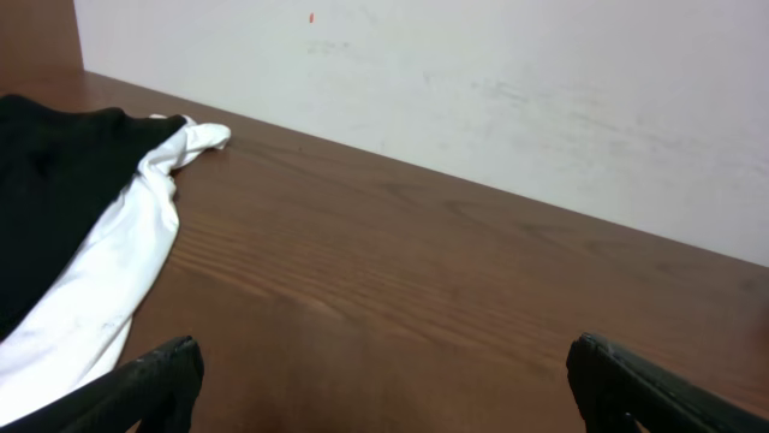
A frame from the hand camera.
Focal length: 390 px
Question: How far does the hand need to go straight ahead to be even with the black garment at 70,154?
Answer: 29.7 centimeters

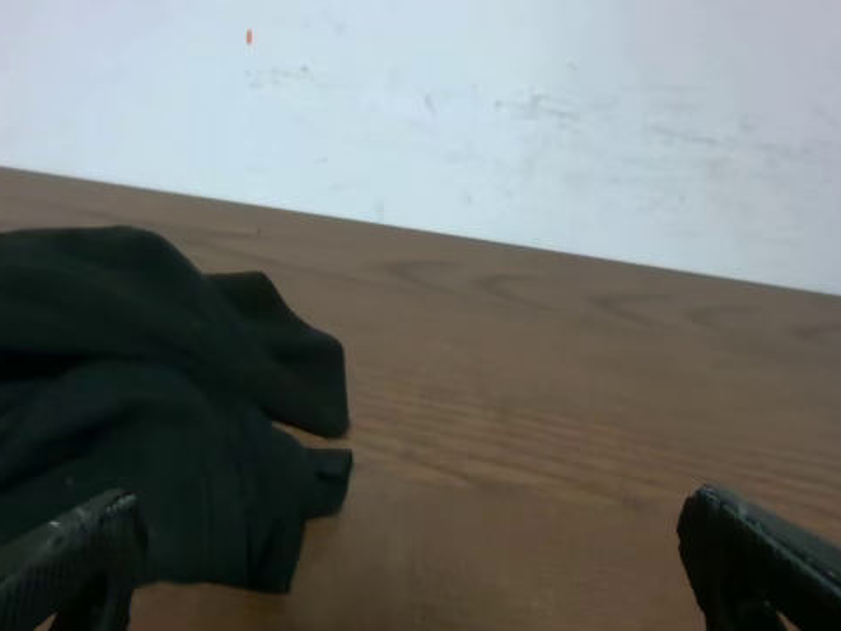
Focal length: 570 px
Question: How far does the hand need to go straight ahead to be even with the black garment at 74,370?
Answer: 17.5 centimeters

